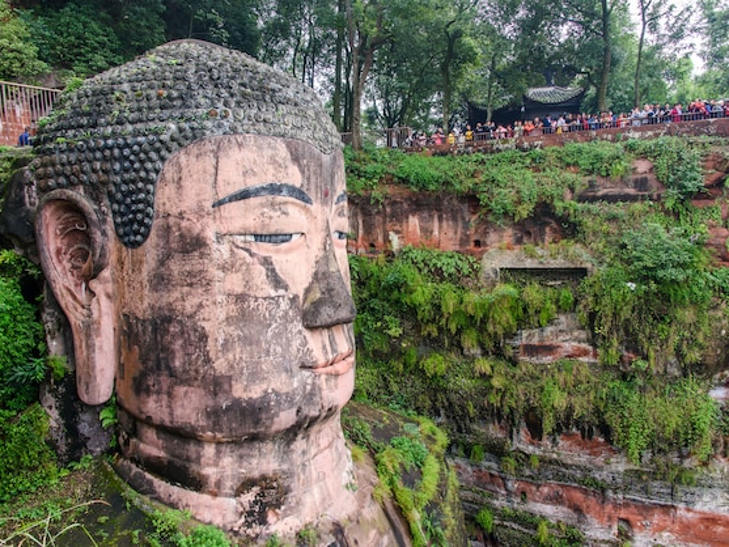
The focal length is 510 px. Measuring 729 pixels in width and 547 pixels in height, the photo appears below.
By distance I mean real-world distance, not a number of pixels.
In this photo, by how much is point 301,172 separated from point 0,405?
11.7ft

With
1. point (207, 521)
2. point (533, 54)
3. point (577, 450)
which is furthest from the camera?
point (533, 54)

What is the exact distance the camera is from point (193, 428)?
13.9 feet

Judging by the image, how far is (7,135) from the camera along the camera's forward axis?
7.46 meters

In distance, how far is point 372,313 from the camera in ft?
41.0

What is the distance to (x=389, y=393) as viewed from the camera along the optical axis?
39.9 feet

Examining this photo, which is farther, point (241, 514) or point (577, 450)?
point (577, 450)

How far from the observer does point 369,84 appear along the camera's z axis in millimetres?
26702

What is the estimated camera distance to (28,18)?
1531 cm

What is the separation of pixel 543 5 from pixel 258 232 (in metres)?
21.2

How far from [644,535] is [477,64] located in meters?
16.2

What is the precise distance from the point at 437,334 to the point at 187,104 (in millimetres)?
8838

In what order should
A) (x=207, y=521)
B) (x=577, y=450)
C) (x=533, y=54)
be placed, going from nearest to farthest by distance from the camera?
(x=207, y=521), (x=577, y=450), (x=533, y=54)

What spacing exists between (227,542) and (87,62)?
54.6ft

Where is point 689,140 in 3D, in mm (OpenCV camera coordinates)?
(7877, -3223, 12161)

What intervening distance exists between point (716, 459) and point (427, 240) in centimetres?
776

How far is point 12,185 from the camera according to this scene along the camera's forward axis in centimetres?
464

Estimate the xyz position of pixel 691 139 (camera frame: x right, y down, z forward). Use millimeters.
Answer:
(7981, -3272, 12222)

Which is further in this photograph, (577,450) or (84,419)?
(577,450)

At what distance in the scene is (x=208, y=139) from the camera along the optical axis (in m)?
4.22

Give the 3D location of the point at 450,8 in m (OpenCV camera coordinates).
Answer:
(2.98, -9.14, 17.41)

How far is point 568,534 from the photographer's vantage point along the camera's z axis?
1087cm

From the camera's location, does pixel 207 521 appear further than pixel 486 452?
No
